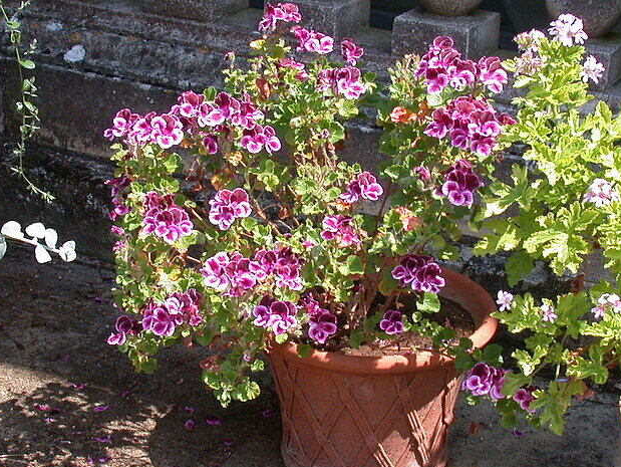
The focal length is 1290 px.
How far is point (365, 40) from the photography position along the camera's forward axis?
3.50 m

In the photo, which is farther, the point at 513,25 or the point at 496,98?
the point at 513,25

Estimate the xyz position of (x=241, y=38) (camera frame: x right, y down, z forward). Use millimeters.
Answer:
(-191, -538, 3566)

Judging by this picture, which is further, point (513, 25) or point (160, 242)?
point (513, 25)

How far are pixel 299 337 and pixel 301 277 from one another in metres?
0.20

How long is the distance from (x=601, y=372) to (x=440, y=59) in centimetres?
71

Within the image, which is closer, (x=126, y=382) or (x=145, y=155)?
(x=145, y=155)

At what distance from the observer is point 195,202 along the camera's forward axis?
3.16m

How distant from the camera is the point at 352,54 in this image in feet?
9.05

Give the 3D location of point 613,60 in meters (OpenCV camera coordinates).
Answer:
(0.76, -0.43, 3.25)

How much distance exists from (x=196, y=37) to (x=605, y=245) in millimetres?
1633

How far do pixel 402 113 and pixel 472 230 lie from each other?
0.28m

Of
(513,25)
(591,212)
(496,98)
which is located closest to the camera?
(591,212)

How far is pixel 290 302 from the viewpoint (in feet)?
8.58

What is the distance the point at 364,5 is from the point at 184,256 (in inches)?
43.4

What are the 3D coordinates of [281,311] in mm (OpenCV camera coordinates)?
(-59, 159, 2606)

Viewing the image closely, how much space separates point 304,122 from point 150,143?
1.09 ft

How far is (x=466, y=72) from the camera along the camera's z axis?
2620 mm

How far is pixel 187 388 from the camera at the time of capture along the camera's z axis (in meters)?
3.32

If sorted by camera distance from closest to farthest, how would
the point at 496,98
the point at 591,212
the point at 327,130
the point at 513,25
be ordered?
the point at 591,212, the point at 327,130, the point at 496,98, the point at 513,25

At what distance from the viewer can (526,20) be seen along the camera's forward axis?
194 inches

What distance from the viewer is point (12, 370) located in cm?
337

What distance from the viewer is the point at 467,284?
3.05m
